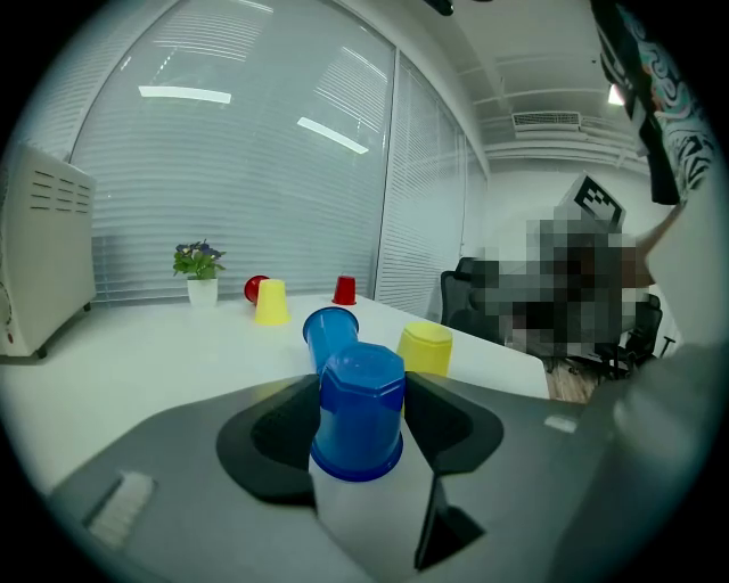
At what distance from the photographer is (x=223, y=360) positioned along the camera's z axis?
0.17m

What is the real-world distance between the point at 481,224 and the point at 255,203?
2.46 meters

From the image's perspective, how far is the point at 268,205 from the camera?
1.403 feet

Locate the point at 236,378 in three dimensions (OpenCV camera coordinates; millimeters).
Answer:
(-142, 98, 151)

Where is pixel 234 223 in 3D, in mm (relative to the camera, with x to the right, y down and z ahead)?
(-352, -178, 377)

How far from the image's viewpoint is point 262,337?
9.66 inches

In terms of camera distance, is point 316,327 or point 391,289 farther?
point 391,289

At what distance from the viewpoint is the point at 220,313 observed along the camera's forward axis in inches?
11.60

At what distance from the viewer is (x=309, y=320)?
0.662 ft

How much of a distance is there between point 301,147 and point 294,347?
1.929 ft

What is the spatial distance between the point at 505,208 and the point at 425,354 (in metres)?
2.98

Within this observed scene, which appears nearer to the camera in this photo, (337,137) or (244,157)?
(244,157)

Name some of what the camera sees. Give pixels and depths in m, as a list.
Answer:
- upside-down blue cup (361, 411): 0.075 m

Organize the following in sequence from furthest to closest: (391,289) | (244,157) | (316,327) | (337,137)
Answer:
(391,289), (337,137), (244,157), (316,327)

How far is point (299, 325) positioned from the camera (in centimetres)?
31.5

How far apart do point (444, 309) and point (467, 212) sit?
42.86 inches

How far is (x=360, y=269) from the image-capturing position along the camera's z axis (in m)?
0.72

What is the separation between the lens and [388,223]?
76.1cm
